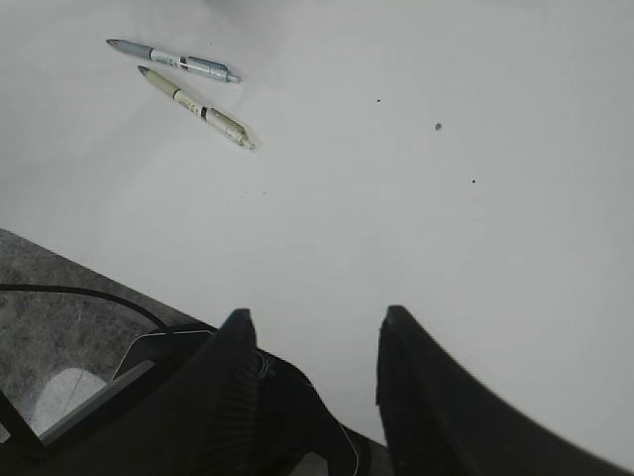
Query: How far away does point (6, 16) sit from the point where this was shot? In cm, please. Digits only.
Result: 53.0
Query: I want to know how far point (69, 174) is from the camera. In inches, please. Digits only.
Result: 18.4
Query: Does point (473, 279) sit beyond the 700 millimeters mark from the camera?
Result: No
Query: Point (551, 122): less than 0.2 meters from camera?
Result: No
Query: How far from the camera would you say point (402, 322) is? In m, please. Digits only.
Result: 0.108
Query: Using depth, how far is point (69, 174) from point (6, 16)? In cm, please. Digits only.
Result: 21.3
